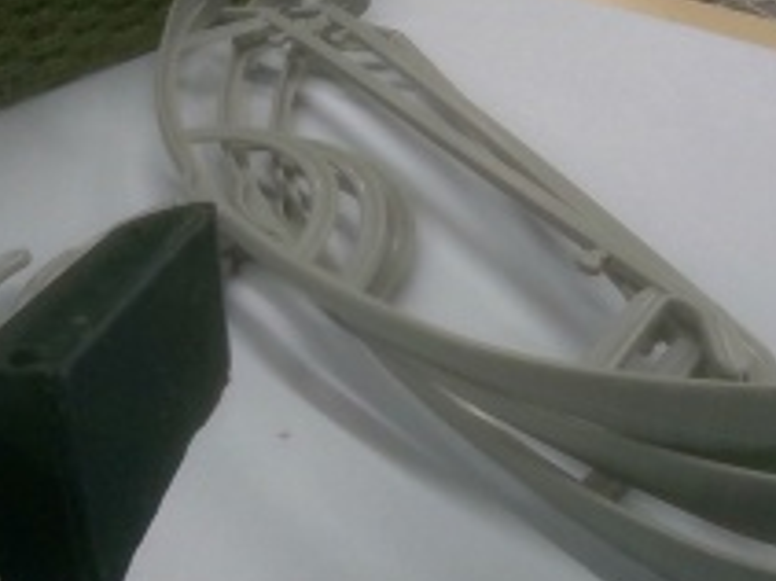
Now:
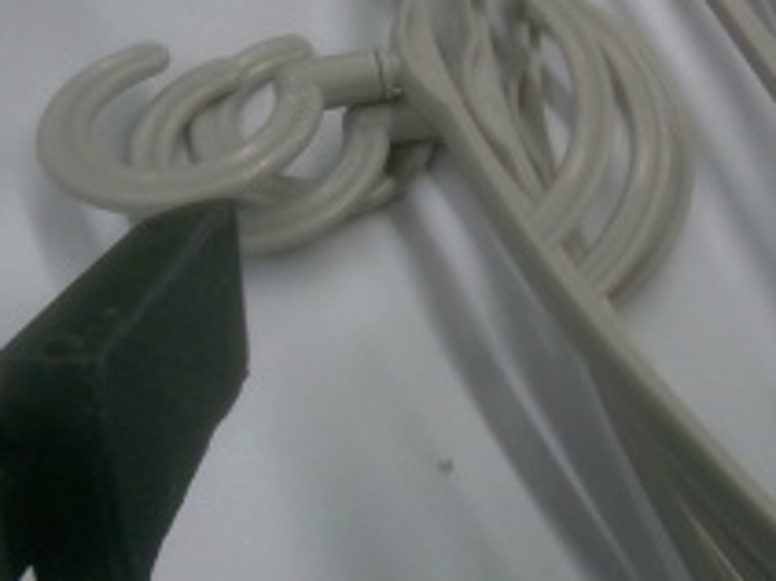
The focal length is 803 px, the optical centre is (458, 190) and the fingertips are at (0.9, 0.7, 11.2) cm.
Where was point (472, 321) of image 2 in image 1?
[287, 350]
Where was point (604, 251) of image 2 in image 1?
[361, 274]
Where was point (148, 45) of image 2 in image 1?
[13, 252]
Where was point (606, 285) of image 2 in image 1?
[363, 285]
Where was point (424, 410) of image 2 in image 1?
[263, 408]
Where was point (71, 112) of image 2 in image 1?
out of view
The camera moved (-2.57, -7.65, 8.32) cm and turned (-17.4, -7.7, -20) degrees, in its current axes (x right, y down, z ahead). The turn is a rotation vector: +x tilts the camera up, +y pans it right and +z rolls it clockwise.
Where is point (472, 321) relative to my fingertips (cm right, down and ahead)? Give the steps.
Match in image 1: (287, 350)
Lens distortion: small
Without the rotation = (287, 350) rotated by (17.4, 7.7, 20) degrees = (395, 60)
Shift in y = 60 − 321 = -261 px
Pixels from centre = 60 − 190 = -130 px
Depth = (focal length × move down − pixels from centre × move ahead) / shift = (803 × (-7.65) − (-130) × 8.32) / (-261) = (-6142.95 − (-1081.6)) / (-261) = -5061.35 / (-261) = 19.4 cm
Right of the camera = (x − centre x) × depth / focal length = (472 − 458) × 19.4 / 803 = 0.3 cm
Down from the camera = (y − centre y) × depth / focal length = (321 − 190) × 19.4 / 803 = 3.2 cm
From the fingertips = (right, down, depth) − fingertips = (0.3, 3.2, 19.4) − (0.9, 0.7, 11.2) = (-0.6, 2.5, 8.2) cm
Between the fingers? no
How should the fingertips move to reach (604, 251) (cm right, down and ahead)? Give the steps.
Match in image 1: (361, 274)
Lens distortion: small
Without the rotation = (361, 274) rotated by (17.4, 7.7, 20) degrees = (487, 13)
Shift in y = 13 − 251 = -238 px
Pixels from centre = 13 − 190 = -177 px
Depth = (focal length × move down − pixels from centre × move ahead) / shift = (803 × (-7.65) − (-177) × 8.32) / (-238) = (-6142.95 − (-1472.64)) / (-238) = -4670.31 / (-238) = 19.6 cm
Right of the camera = (x − centre x) × depth / focal length = (604 − 458) × 19.6 / 803 = 3.6 cm
Down from the camera = (y − centre y) × depth / focal length = (251 − 190) × 19.6 / 803 = 1.5 cm
From the fingertips = (right, down, depth) − fingertips = (3.6, 1.5, 19.6) − (0.9, 0.7, 11.2) = (2.7, 0.8, 8.4) cm
Between the fingers? no
